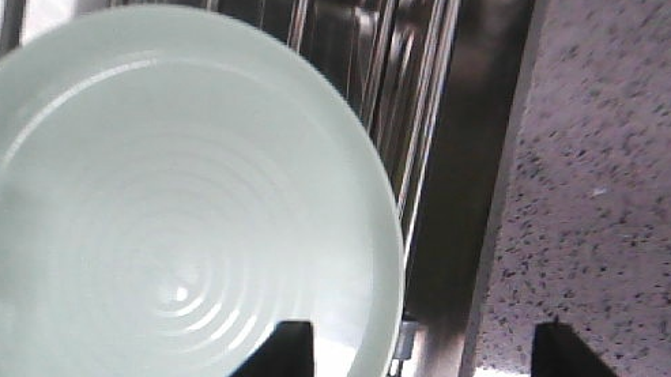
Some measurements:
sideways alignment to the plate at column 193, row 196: left: 8.4 centimetres
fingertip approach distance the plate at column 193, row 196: 12.8 centimetres
